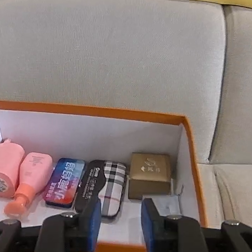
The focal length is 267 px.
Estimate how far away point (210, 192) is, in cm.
42.1
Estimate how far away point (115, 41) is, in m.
0.44
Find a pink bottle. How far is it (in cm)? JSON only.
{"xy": [31, 177], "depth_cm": 36.2}
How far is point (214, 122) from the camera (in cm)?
47.5
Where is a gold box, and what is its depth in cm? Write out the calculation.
Pixel: (150, 174)
Endpoints: (128, 176), (172, 177)
Apparent span = sqrt((172 - 128)**2 + (177 - 176)**2) = 44 px
True span ~ 6.0 cm
Distance from the camera = focal length * true span / apparent span = 267 * 6.0 / 44 = 36.4 cm
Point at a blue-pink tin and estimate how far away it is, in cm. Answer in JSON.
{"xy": [65, 183], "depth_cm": 38.6}
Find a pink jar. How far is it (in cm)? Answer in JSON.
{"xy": [1, 170], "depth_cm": 34.8}
